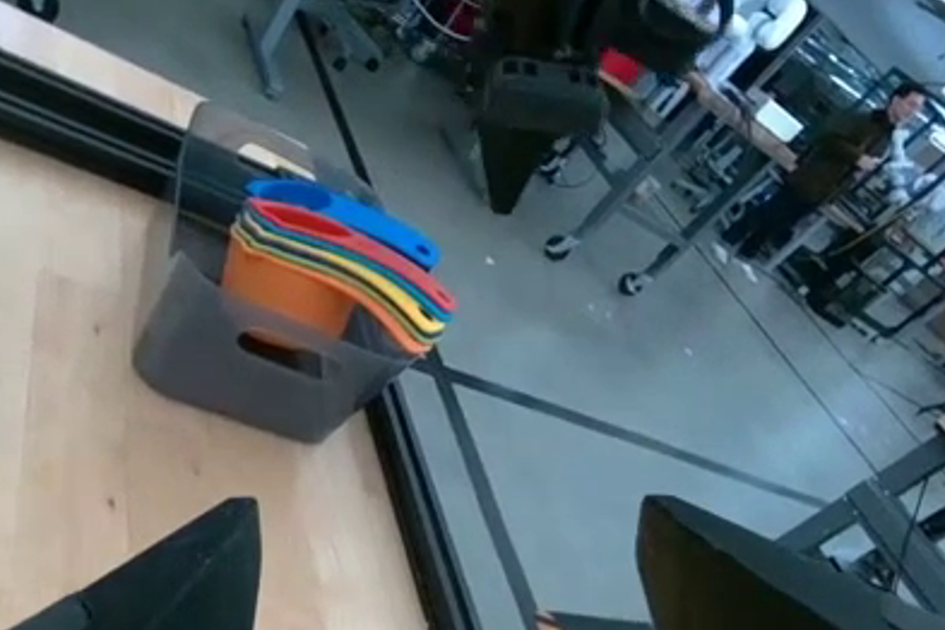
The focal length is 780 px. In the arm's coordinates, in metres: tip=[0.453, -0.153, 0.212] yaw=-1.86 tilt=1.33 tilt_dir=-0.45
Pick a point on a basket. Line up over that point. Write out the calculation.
Basket: pixel (260, 352)
Where the gripper would land: below the picture
Error right in the picture ≈ 0.018 m
Error up in the picture ≈ 0.247 m
Picture right, in the arm's axes = (cos(yaw), sin(yaw)) = (cos(-1.86), sin(-1.86)) = (-0.285, -0.958)
Picture up, in the arm's axes = (-sin(yaw), cos(yaw)) = (0.958, -0.285)
Move = error right × picture right + error up × picture up = 0.018 × (-0.285, -0.958) + 0.247 × (0.958, -0.285) = (0.231, -0.088) m
Target = tip + move = (0.453, -0.153) + (0.231, -0.088) = (0.684, -0.241) m
Distance to move = √(0.231² + (-0.088)²) = 0.247 m
Lined up already (within 0.02 m)? 0.247 ≥ 0.02, so no
